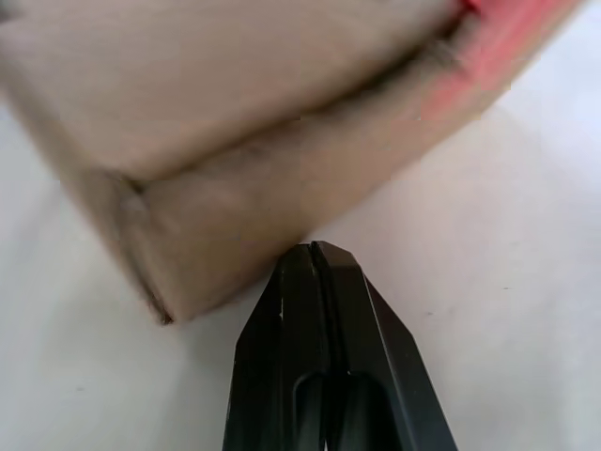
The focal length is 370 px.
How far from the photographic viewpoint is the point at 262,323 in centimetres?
6.5

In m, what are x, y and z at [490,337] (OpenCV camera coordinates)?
(0.054, 0.032, 0.102)

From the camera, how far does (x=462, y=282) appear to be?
109mm

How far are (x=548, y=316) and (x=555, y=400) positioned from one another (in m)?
0.02

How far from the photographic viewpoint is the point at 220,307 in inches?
3.38

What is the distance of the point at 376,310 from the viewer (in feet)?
0.22

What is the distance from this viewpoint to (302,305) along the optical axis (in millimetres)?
65

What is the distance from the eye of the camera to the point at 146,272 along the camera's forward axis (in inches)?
2.60

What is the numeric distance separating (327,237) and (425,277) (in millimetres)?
32

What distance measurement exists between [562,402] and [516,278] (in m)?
0.03

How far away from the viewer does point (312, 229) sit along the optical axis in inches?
3.77

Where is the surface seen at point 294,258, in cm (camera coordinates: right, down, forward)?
(0.0, 0.7, 7.1)

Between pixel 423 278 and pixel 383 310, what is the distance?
0.04 metres

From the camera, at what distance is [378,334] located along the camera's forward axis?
62 millimetres

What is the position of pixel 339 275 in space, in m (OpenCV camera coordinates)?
(0.008, 0.010, 0.070)

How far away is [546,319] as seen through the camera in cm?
10.8

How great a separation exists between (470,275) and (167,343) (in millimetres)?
86
